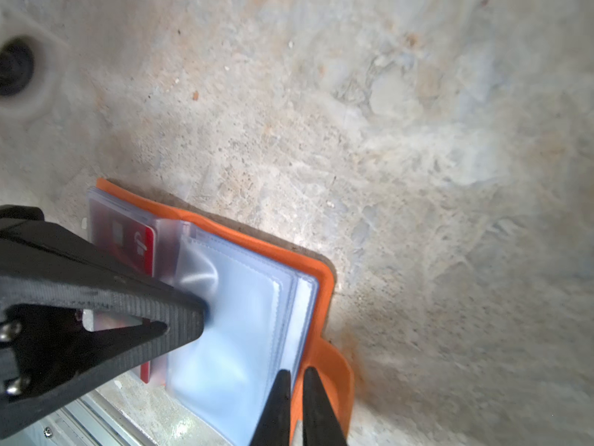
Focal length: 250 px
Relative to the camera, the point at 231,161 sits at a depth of 110 millimetres.
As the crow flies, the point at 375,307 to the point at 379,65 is 77 millimetres.
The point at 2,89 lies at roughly 163 millimetres from the camera.
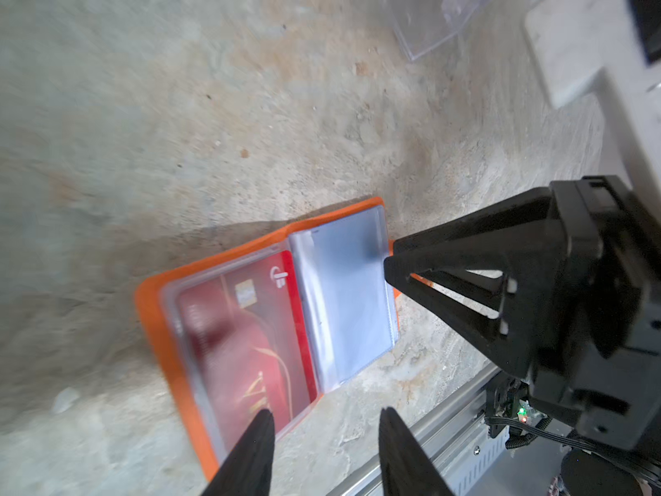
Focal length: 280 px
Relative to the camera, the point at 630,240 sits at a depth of 101 millimetres.
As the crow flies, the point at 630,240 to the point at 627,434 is 63 millimetres.
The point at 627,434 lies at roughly 95 millimetres from the camera.
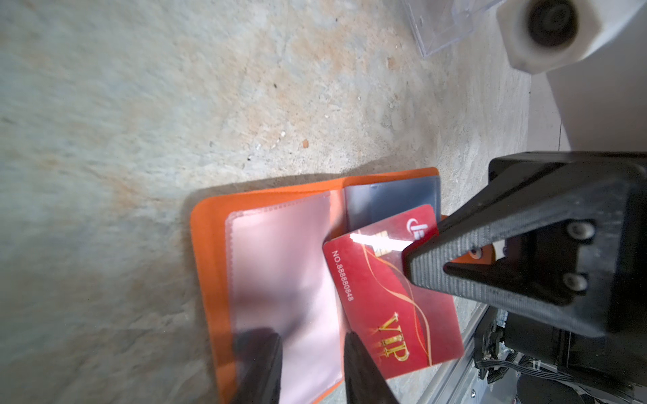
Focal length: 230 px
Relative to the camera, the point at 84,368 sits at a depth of 61 millimetres.
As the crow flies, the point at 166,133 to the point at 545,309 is 160 millimetres.
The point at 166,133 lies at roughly 69 millimetres from the camera.
